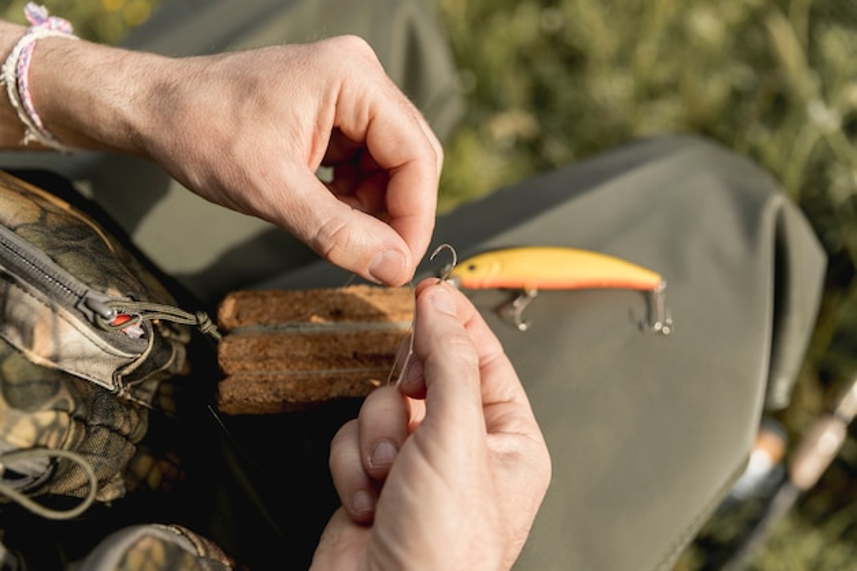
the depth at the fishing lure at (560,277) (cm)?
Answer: Close to 49.1 centimetres.
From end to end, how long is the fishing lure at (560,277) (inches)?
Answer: 3.9 inches or so.
